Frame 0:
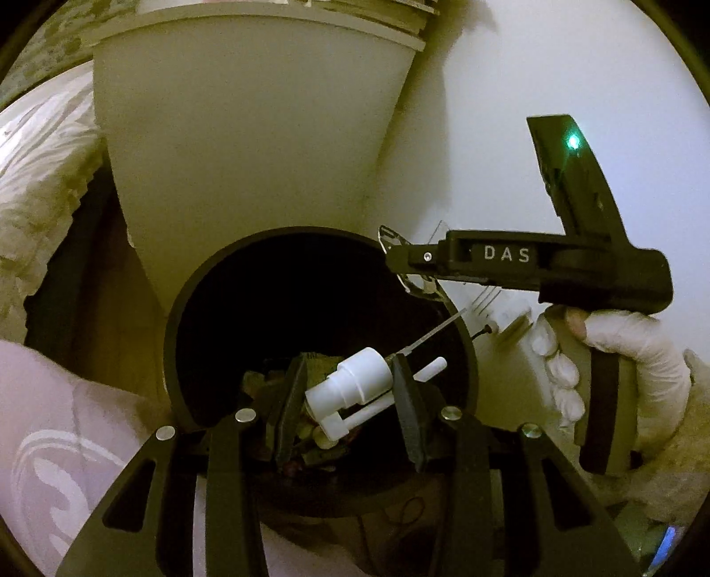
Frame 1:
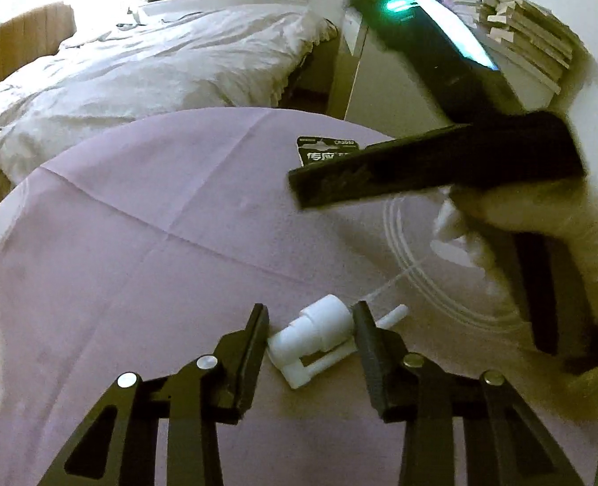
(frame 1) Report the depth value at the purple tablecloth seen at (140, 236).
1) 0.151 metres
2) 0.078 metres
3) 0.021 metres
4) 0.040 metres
1
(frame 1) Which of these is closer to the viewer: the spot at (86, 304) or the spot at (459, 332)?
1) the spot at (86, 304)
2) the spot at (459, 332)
1
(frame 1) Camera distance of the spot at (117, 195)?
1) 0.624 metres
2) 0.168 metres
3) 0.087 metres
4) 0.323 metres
2
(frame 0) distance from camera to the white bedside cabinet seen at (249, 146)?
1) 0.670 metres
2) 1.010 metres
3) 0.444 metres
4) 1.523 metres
3
